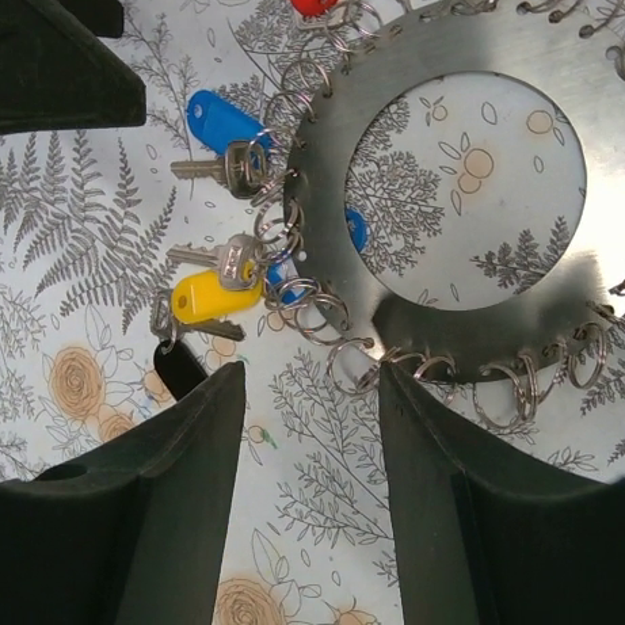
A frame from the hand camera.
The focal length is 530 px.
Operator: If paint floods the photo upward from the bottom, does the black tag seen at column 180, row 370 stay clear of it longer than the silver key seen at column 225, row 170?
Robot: no
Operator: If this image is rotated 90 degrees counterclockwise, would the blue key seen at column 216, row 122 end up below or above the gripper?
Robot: below
